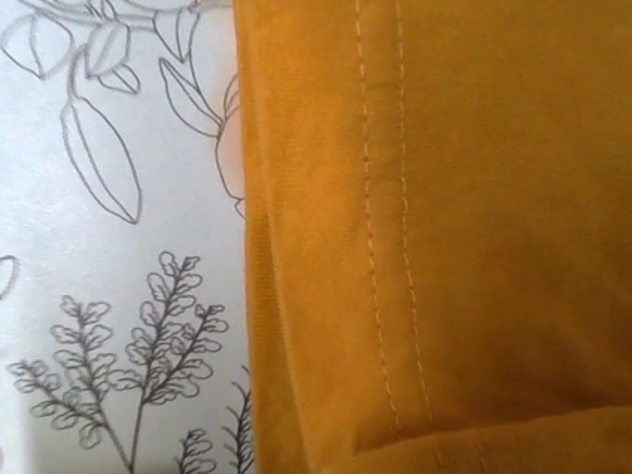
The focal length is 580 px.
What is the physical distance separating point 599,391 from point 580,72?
0.174ft

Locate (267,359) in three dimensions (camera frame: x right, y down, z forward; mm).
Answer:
(-8, 20, 95)

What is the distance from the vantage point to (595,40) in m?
0.09

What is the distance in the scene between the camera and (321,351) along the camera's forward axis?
0.286 ft

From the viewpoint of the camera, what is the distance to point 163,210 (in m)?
0.10

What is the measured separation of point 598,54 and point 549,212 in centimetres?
2.7

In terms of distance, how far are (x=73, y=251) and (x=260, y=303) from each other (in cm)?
3.0

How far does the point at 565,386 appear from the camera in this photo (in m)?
0.09

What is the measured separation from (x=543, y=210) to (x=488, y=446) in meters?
0.04

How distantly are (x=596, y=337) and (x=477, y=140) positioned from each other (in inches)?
1.53

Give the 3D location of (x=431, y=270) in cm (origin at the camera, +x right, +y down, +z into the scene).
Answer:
(1.8, 0.5, 9.0)

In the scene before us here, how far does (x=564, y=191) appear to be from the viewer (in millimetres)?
92

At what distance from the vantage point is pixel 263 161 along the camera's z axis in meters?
0.09

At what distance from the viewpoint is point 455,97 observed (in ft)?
0.29

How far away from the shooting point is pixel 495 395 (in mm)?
91

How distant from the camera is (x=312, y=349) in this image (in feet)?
0.29

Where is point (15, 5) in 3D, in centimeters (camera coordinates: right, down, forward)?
(-4.4, -3.4, 9.3)
